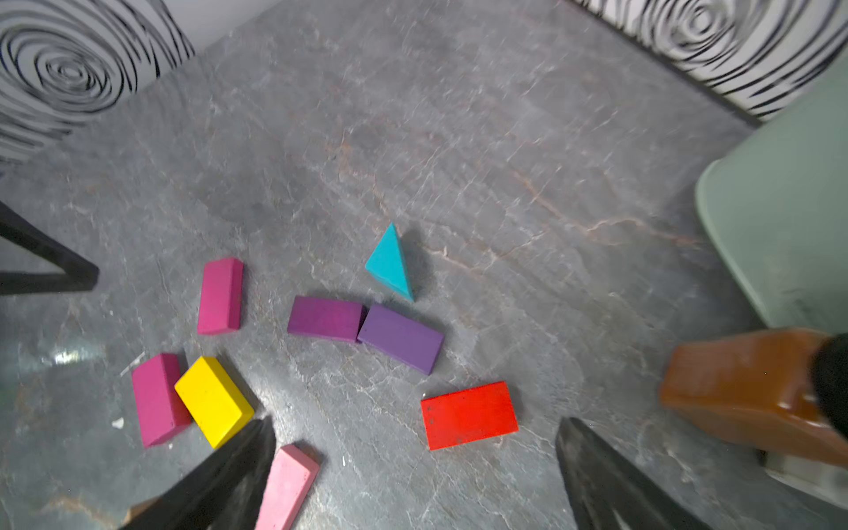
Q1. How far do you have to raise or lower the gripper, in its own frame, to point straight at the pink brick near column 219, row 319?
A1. down: 6.2 cm

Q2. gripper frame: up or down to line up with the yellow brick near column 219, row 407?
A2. down

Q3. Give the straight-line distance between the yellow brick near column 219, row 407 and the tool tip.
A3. about 20.4 cm

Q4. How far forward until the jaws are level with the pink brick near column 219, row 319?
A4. about 13.9 cm

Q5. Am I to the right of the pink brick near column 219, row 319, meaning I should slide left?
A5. yes

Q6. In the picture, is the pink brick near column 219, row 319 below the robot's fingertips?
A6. no

